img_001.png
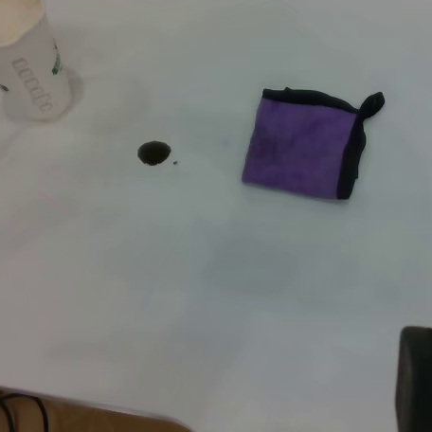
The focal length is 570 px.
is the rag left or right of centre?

right

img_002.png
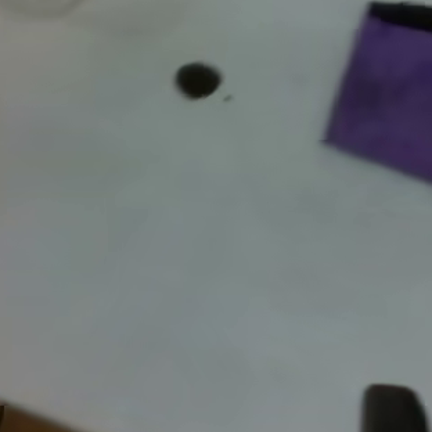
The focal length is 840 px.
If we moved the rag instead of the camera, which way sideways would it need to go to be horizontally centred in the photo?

left

